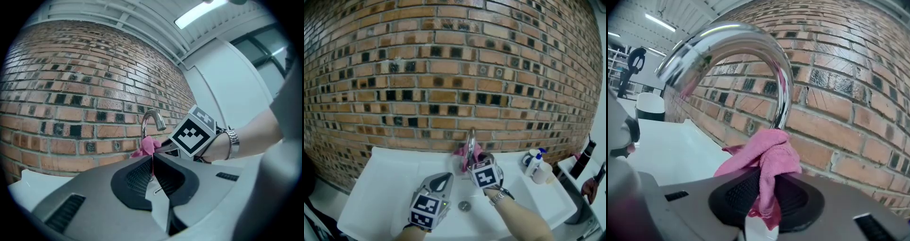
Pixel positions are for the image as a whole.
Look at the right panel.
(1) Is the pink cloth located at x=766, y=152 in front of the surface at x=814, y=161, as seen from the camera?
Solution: Yes
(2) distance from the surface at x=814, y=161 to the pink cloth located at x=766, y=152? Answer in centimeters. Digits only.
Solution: 14.1
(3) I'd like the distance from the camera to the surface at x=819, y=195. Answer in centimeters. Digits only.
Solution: 3.8
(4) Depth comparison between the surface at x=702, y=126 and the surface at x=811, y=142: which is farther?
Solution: surface at x=702, y=126
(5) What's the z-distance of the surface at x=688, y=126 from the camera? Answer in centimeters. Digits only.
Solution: 38.7
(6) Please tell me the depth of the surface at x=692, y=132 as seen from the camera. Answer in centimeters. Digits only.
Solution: 35.5
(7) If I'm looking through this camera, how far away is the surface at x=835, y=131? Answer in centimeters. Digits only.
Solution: 14.5
